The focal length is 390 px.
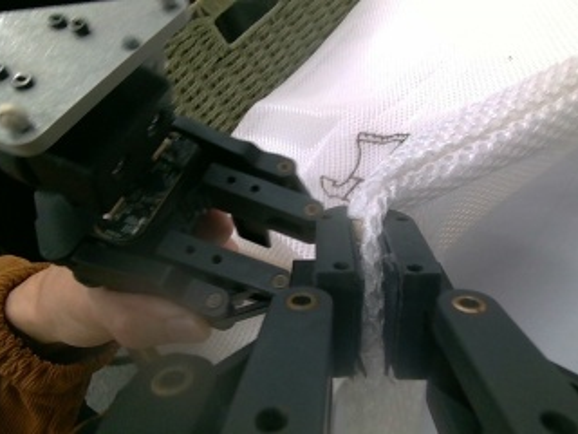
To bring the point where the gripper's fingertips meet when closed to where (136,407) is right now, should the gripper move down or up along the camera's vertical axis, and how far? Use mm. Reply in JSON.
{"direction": "down", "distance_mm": 18}

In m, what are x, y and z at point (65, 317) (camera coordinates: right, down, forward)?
(-0.099, 0.045, 0.185)

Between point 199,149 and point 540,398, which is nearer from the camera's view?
point 540,398

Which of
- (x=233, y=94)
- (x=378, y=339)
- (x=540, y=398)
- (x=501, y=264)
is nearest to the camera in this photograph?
(x=540, y=398)

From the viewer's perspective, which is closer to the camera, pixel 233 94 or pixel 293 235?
pixel 293 235

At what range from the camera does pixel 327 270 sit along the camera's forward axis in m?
0.08

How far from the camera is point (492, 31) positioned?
12.37 inches

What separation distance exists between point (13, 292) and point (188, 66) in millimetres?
250

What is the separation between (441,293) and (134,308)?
4.41 inches

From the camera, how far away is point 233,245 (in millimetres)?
190

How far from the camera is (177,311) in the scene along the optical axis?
0.457 ft

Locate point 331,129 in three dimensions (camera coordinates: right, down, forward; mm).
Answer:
(36, -73, 325)

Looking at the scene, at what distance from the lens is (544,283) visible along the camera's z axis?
173 millimetres

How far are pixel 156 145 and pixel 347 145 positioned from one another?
0.18 metres

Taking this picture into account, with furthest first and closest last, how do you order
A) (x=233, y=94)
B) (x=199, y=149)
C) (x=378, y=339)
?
1. (x=233, y=94)
2. (x=199, y=149)
3. (x=378, y=339)

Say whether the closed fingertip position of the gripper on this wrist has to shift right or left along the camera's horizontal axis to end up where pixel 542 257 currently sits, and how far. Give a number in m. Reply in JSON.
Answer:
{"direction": "right", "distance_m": 0.105}

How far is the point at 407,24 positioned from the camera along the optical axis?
389 millimetres

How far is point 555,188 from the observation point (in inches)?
7.73

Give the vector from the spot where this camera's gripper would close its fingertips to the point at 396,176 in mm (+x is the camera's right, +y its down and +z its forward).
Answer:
(17, -20, 18)

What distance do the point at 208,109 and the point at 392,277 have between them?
35.6 cm

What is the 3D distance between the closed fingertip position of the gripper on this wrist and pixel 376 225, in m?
0.01

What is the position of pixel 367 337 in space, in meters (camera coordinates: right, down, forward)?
(0.018, 0.027, 0.088)

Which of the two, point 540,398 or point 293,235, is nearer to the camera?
point 540,398

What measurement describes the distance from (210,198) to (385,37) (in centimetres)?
32.0

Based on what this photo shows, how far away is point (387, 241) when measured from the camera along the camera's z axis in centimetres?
9.0

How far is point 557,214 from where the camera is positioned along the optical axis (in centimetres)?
18.9

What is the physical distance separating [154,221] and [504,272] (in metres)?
0.16
